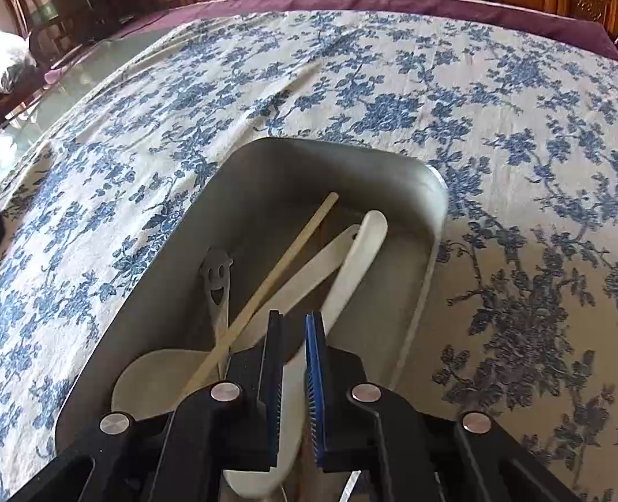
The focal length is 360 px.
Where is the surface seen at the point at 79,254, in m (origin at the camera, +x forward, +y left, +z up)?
(0.247, 0.187, -0.005)

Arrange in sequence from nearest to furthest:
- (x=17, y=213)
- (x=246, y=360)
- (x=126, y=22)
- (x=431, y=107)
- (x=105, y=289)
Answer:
(x=246, y=360), (x=105, y=289), (x=431, y=107), (x=17, y=213), (x=126, y=22)

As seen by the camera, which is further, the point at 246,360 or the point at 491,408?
the point at 491,408

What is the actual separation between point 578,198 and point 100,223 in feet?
1.252

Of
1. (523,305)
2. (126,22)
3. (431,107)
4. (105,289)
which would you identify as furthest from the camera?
(126,22)

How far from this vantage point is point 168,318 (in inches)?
6.80

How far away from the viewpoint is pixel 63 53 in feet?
3.749

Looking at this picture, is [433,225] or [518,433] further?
[433,225]

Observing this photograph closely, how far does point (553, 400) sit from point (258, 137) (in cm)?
28.8

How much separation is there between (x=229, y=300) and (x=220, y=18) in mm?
586

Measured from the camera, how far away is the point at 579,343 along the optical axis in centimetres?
15.0

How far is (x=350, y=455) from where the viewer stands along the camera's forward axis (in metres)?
0.069

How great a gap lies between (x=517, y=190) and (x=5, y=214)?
50.0 centimetres

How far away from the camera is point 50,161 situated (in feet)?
1.161

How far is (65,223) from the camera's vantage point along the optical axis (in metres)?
0.277

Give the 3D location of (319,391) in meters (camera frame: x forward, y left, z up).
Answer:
(0.085, -0.003, -0.035)

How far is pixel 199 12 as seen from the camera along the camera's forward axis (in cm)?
101.8

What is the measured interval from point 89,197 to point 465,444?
1.130ft

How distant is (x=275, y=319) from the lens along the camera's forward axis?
116mm

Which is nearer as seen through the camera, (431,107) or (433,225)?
(433,225)

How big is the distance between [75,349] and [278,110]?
10.46 inches

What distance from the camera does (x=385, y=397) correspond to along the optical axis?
3.15 inches

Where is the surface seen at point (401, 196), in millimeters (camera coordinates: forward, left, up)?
(190, -51, 30)
